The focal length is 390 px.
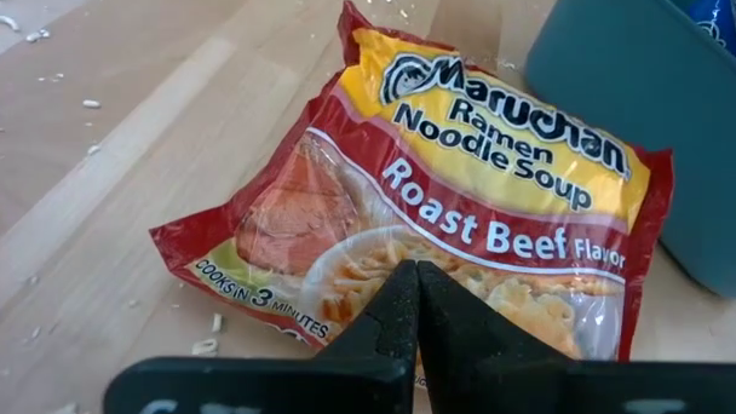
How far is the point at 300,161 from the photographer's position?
0.126 metres

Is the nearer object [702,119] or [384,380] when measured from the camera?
[384,380]

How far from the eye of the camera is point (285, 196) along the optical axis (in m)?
0.122

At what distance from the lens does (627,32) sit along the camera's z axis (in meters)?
0.190

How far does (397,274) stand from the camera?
9.6 cm

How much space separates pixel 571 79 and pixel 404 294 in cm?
19.8

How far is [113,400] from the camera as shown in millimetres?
37

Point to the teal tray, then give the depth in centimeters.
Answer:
[663, 120], 18.8 centimeters

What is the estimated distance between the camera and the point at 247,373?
35 millimetres

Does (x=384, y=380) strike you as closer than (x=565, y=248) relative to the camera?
Yes

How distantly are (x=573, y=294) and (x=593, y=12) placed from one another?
160 millimetres

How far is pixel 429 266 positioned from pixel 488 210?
0.036 metres

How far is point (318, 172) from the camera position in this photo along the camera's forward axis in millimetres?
125

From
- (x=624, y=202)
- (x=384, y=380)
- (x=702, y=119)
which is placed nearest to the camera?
(x=384, y=380)

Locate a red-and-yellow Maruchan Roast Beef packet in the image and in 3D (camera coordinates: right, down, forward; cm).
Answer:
[471,205], at (3.3, -0.1, 12.5)

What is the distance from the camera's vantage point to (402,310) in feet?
0.246

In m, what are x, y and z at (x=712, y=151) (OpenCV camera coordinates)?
(0.159, -0.025, 0.175)

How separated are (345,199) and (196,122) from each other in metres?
0.096

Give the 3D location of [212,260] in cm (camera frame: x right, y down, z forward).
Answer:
(-4.7, 1.6, 11.8)
